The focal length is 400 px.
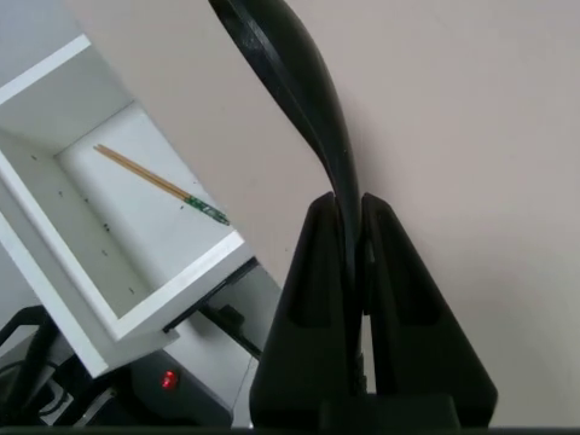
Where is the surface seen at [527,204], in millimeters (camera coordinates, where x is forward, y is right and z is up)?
(137, 87, 5)

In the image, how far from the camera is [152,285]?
57.7 cm

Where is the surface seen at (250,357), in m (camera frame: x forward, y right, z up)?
(0.686, -0.066, -0.240)

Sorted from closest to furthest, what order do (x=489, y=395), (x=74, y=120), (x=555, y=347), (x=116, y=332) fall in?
(x=489, y=395) < (x=555, y=347) < (x=116, y=332) < (x=74, y=120)

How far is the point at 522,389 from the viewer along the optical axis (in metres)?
0.125

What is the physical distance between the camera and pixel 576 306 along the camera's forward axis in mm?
129

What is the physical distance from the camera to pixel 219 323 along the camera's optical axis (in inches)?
27.55

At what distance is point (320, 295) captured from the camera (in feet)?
0.269

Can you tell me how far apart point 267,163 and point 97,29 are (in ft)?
0.295

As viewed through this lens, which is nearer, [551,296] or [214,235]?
[551,296]

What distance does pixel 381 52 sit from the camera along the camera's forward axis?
152mm

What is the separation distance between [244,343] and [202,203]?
265 mm

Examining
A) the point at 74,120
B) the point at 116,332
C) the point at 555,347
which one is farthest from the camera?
the point at 74,120

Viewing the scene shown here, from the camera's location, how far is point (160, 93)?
0.506ft

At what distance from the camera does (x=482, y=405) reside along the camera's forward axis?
0.062 meters

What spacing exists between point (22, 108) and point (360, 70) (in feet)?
1.536

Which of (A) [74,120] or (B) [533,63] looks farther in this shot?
(A) [74,120]

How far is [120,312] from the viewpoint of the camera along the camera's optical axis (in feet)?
1.486

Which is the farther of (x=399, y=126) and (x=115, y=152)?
(x=115, y=152)

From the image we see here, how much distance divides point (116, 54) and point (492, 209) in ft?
0.511

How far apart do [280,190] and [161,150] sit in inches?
19.82

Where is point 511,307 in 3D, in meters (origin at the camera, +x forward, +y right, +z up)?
(0.130, 0.076, -0.031)

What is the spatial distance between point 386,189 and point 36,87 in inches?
18.47
